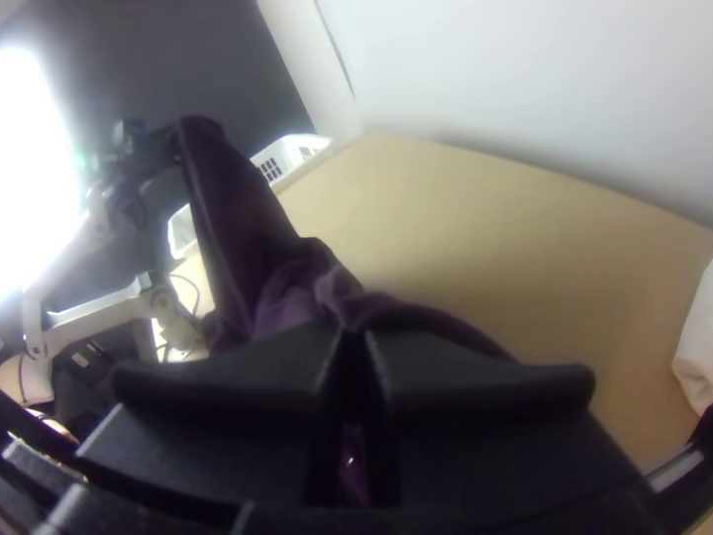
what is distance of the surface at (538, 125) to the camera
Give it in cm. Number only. 68.1
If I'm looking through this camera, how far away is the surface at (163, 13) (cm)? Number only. 106.9
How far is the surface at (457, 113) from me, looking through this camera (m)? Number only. 0.885
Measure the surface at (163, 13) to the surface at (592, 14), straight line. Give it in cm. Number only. 169.1
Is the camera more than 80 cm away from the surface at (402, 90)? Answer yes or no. yes
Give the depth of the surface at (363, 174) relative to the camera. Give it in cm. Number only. 75.7
